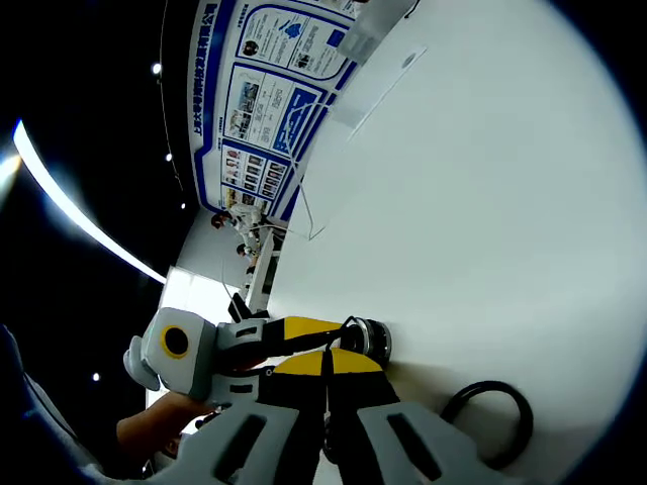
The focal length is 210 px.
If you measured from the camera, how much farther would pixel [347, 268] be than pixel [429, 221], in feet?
0.3 feet.
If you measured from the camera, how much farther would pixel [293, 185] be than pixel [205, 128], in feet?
3.4 feet.
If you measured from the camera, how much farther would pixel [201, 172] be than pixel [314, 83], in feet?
4.8 feet.
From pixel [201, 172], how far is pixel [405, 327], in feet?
13.2 feet.
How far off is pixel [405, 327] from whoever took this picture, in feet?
0.4 feet.
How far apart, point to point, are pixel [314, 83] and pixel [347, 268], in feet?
7.3 feet.
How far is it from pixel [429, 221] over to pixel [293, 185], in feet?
11.0 feet.
